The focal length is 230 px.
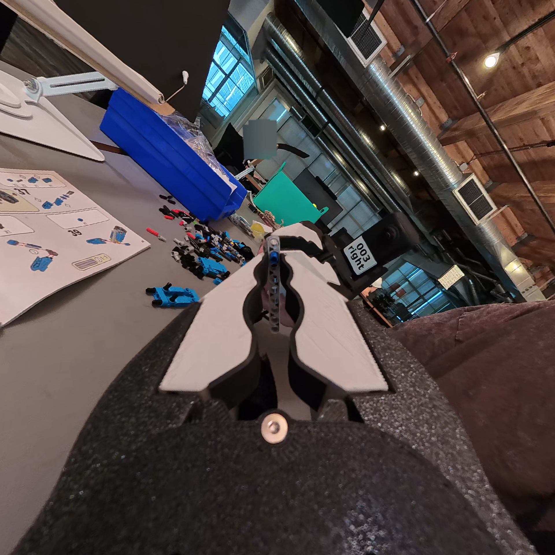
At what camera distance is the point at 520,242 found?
3946 mm

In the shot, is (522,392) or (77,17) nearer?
(77,17)

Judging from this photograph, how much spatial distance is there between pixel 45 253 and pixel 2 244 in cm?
2.3

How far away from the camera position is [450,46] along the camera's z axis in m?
2.731

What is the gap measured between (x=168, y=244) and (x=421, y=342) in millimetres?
438

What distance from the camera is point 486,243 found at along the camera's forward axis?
363.8 centimetres

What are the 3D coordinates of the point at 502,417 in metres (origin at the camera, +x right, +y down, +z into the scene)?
(0.260, 0.162, 0.269)

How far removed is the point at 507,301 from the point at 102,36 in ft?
20.897

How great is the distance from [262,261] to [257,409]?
0.587ft

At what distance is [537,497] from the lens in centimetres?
22.4

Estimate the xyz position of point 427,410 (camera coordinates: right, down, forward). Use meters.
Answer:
(0.038, 0.034, 0.059)

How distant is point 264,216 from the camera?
4.257ft

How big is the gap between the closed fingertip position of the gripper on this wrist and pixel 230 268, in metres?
0.313

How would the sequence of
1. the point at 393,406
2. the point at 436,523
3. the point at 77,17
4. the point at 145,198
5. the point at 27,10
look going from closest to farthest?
the point at 436,523 → the point at 393,406 → the point at 27,10 → the point at 77,17 → the point at 145,198

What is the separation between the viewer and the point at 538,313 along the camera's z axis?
32.1 cm

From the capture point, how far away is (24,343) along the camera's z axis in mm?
140

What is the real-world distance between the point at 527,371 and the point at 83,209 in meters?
0.551

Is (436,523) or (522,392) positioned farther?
(522,392)

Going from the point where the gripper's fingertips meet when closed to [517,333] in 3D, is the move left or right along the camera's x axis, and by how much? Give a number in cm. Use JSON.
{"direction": "right", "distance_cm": 32.7}

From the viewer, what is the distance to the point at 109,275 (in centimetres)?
22.3

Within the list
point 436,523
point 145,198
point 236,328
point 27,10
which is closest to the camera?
point 436,523

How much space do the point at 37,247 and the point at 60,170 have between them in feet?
0.562

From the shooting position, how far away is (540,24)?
1.959 metres

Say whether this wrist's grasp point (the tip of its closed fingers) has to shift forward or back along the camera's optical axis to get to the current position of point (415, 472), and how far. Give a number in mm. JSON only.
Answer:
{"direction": "back", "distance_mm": 108}

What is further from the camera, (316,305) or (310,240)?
(310,240)

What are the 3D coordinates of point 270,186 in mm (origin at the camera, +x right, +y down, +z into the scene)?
(-46, -565, 1444)

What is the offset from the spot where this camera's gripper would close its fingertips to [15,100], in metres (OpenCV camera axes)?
(-0.328, -0.207, 0.139)
